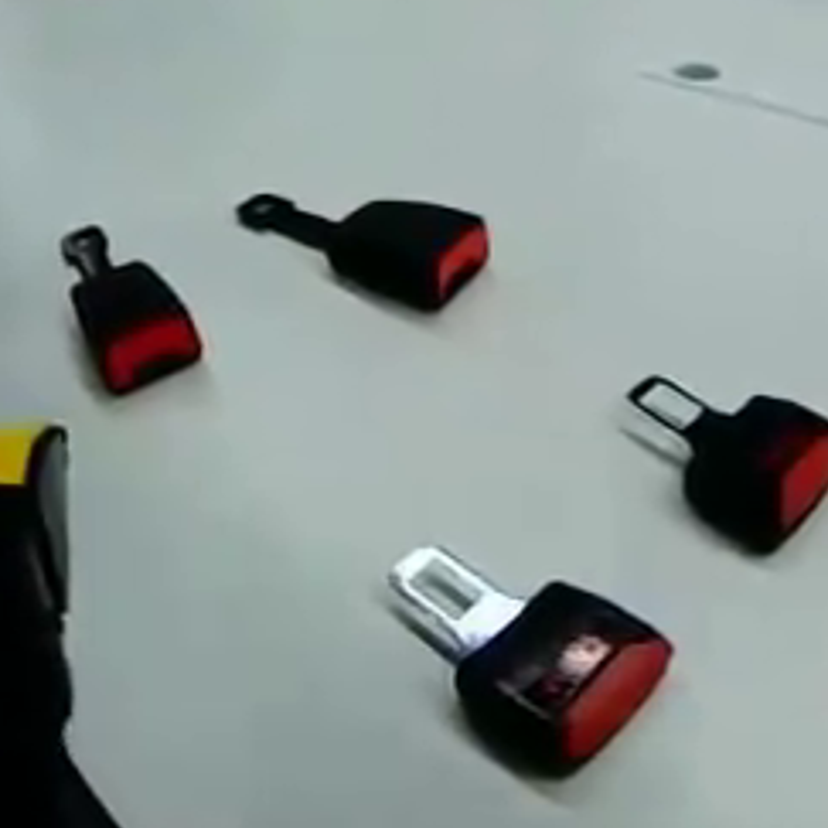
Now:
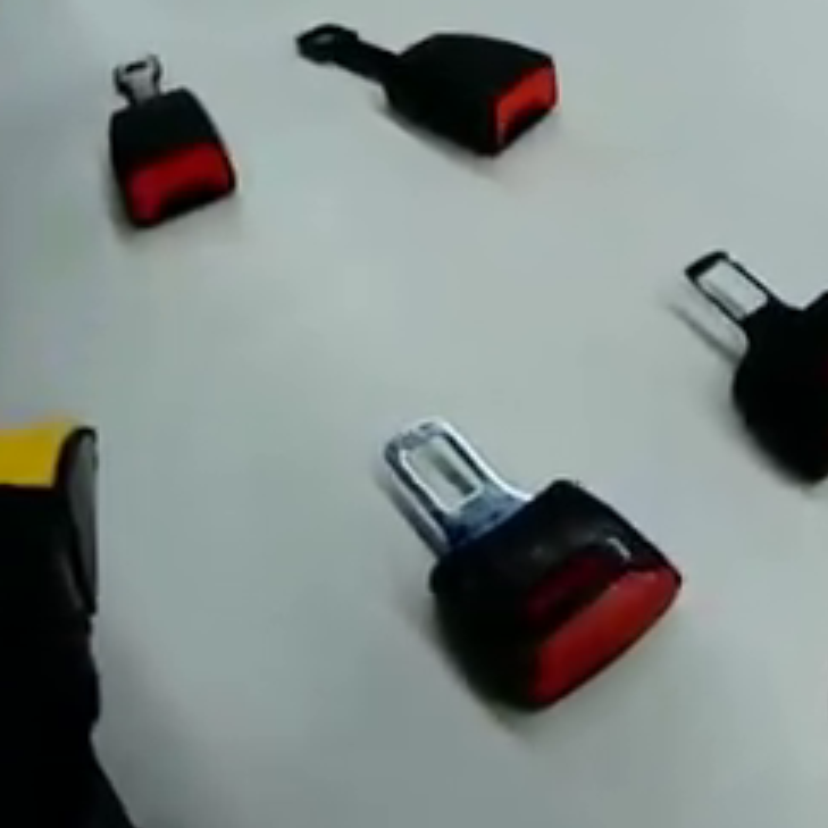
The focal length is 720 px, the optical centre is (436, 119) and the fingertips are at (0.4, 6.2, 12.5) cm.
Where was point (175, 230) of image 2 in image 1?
[150, 396]
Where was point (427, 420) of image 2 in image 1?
[420, 550]
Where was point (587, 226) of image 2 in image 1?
[531, 366]
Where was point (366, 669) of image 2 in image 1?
[404, 765]
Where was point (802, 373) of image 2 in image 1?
[743, 467]
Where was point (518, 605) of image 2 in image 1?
[536, 689]
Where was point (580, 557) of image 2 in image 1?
[584, 641]
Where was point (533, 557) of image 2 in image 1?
[541, 647]
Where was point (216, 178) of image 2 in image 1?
[183, 346]
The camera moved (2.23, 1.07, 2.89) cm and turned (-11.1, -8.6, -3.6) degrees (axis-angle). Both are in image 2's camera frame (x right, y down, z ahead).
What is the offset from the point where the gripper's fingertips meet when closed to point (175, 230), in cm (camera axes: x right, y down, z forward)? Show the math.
Match in image 1: (150, 396)
Lens distortion: too large to triangulate
Depth by eye ≈ 28.6 cm
Right of the camera ≈ -11.0 cm
Down from the camera ≈ 4.6 cm
From the fingertips = (right, down, depth) - fingertips = (-11.0, 4.6, 28.6) - (0.4, 6.2, 12.5) = (-11.4, -1.6, 16.1) cm
Between the fingers? no
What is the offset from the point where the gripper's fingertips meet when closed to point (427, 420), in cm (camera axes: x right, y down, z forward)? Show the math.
Match in image 1: (420, 550)
Lens distortion: too large to triangulate
Depth by eye ≈ 20.7 cm
Right of the camera ≈ -0.3 cm
Down from the camera ≈ 9.2 cm
From the fingertips = (right, down, depth) - fingertips = (-0.3, 9.2, 20.7) - (0.4, 6.2, 12.5) = (-0.7, 3.0, 8.2) cm
Between the fingers? no
